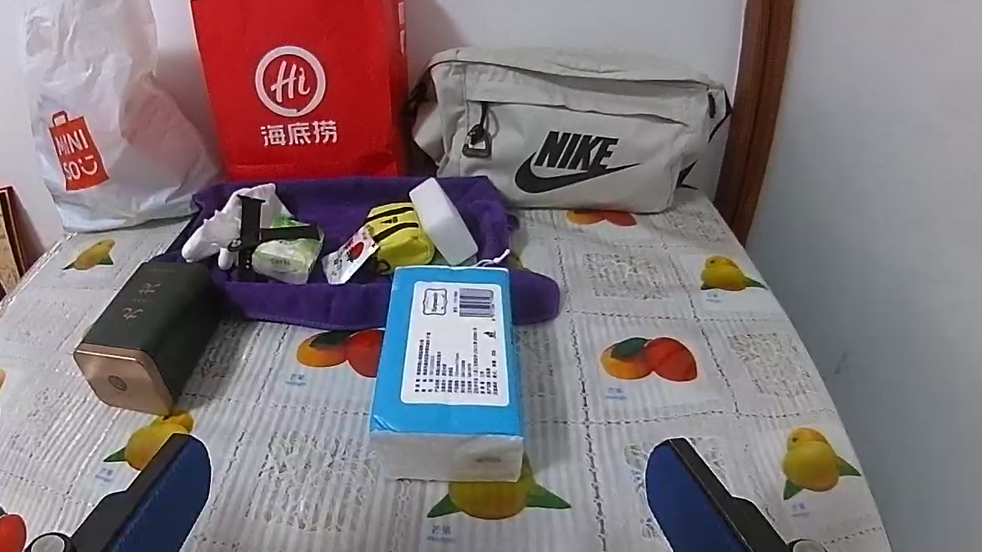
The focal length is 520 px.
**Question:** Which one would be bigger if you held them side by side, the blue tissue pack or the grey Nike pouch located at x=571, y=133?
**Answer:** the grey Nike pouch

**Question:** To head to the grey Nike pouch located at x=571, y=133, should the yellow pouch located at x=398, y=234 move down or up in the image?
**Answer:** up

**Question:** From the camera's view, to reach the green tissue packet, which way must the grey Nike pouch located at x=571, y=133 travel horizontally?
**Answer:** left

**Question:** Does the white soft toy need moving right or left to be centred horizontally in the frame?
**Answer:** right

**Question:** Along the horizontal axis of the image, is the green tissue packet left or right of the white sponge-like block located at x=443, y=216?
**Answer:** left

